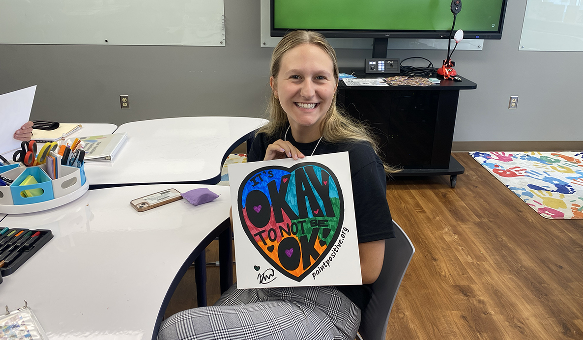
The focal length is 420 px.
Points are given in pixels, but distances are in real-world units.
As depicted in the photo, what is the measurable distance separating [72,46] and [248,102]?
1372mm

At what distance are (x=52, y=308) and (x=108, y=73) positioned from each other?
283 centimetres

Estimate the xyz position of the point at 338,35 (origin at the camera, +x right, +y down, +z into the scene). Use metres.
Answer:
(0.34, -0.96, 2.99)

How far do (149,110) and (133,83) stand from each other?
0.77 ft

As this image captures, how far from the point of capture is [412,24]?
303 cm

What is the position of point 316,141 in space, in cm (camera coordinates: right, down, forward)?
(7, -8, 114)

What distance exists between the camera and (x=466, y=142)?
143 inches

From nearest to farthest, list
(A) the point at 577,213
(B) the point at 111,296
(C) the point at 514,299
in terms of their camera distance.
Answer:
1. (B) the point at 111,296
2. (C) the point at 514,299
3. (A) the point at 577,213

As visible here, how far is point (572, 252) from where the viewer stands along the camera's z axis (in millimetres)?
2167

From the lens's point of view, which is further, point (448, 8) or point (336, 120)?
point (448, 8)

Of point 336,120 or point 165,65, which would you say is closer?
point 336,120

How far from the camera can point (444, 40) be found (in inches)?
127

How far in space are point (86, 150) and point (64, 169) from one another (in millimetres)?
359

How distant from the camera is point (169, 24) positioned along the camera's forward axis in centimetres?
313

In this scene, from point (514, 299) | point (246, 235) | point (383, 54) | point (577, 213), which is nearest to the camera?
point (246, 235)

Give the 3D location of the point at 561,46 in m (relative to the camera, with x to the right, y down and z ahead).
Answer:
(2.17, -0.99, 3.37)

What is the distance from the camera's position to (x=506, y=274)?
1.99m

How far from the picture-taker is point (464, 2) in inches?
116

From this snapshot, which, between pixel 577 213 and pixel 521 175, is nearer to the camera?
pixel 577 213

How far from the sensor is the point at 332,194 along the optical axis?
991mm

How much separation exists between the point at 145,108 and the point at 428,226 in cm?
231

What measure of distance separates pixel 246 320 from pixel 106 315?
29cm

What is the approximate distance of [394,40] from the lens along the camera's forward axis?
324 cm
